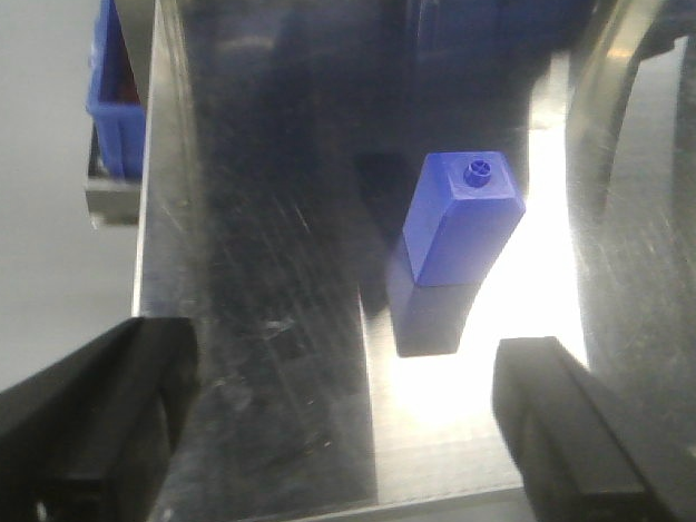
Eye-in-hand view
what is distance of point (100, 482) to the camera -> About 7.4 centimetres from the camera.
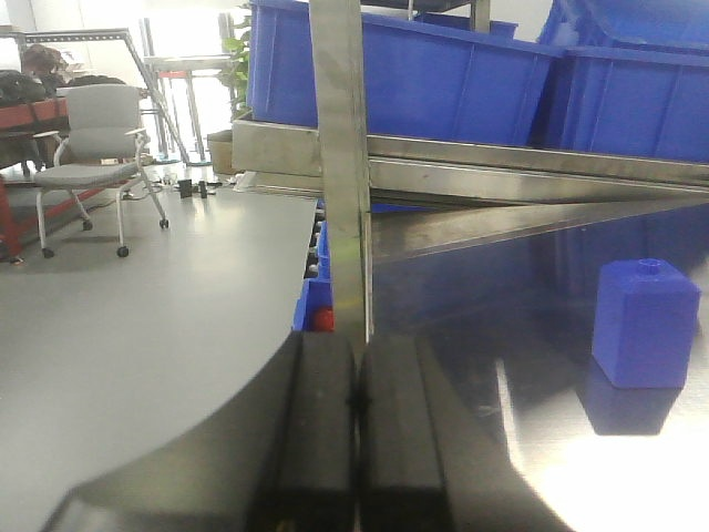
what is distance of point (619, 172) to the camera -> About 78.8 centimetres from the camera.
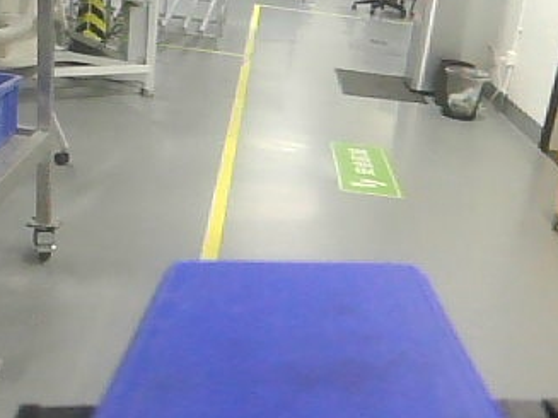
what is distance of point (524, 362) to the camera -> About 231.7 centimetres from the camera.
